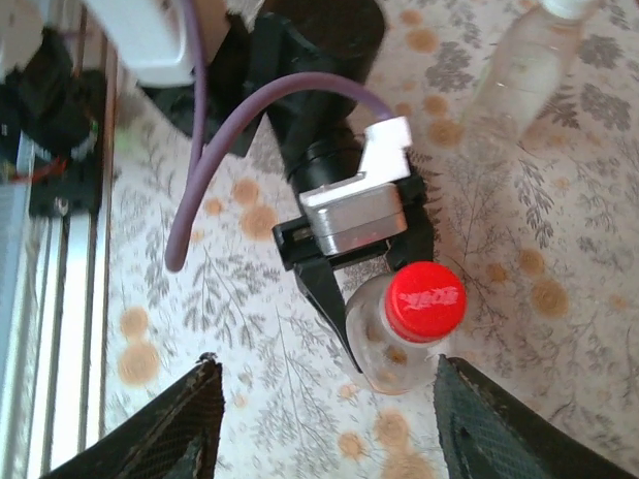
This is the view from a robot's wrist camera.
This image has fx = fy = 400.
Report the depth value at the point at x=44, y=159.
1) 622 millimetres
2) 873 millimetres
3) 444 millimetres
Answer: 3)
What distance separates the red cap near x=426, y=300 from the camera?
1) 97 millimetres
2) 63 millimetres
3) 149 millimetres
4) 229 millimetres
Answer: 3)
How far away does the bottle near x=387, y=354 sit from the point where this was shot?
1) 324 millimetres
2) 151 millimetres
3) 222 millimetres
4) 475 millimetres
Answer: 3)
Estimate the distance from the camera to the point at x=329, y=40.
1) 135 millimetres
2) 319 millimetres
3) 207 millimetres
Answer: 3)
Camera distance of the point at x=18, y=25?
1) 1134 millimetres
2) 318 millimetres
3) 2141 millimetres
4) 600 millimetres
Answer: 2)
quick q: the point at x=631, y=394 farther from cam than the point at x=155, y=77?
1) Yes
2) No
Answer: 1)
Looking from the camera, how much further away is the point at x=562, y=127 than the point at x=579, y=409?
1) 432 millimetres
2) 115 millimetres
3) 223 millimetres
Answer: 2)
